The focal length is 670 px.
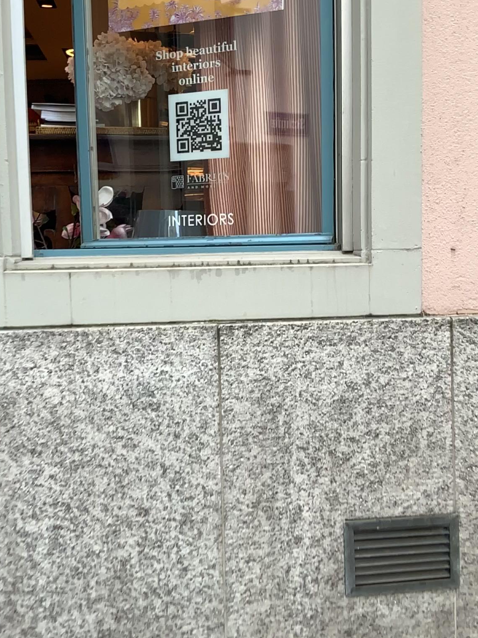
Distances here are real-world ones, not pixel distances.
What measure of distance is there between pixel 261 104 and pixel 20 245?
0.93m

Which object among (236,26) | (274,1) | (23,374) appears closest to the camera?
(23,374)

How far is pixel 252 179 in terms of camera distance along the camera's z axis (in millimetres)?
2154

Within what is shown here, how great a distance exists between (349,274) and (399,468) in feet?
1.75

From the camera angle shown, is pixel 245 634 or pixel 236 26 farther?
pixel 236 26

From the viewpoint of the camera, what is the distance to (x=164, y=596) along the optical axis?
1.76 m

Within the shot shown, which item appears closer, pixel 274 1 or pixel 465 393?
pixel 465 393

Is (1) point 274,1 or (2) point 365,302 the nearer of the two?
(2) point 365,302

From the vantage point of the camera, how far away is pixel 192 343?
5.66ft

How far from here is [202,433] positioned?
5.71ft

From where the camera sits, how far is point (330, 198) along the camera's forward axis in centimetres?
187

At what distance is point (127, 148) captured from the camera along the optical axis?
2.44 metres

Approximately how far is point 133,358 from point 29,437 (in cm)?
32

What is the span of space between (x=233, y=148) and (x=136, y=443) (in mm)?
1029

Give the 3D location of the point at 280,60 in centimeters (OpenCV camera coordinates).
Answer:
(14, -86, 219)

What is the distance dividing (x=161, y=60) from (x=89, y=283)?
914 mm

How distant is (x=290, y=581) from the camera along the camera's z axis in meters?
1.78

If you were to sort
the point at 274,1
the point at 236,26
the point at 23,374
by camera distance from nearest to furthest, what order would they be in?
1. the point at 23,374
2. the point at 274,1
3. the point at 236,26

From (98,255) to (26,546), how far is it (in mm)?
758

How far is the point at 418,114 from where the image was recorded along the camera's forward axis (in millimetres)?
1727

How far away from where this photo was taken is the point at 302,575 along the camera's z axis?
1783 millimetres

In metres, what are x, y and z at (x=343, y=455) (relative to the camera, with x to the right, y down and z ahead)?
(0.28, 0.36, 1.77)

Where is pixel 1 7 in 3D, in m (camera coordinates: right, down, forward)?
(-0.60, -0.79, 1.68)
